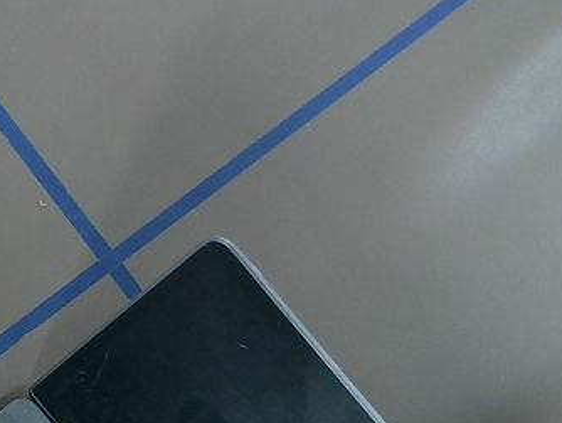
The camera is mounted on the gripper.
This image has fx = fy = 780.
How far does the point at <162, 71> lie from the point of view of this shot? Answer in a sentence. Along the camera's viewing axis, the point at <162, 71> is 48.0 cm out.
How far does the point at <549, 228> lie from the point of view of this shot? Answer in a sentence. Along the camera's viewing axis, the point at <549, 228> is 51.9 cm out.
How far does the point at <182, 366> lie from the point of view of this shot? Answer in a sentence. Along the camera's viewing axis, the point at <182, 366> is 34.5 cm out.
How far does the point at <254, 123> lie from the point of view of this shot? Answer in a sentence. Along the camera's viewing axis, the point at <254, 123> is 48.8 cm out.
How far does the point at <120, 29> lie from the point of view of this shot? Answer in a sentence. Along the camera's viewing axis, the point at <120, 29> is 47.8 cm out.
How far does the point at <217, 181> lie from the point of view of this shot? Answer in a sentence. Along the camera's viewing axis, the point at <217, 181> is 47.9 cm out.
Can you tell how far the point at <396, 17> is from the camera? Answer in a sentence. The range from the camera to the point at <396, 17> is 51.6 cm.
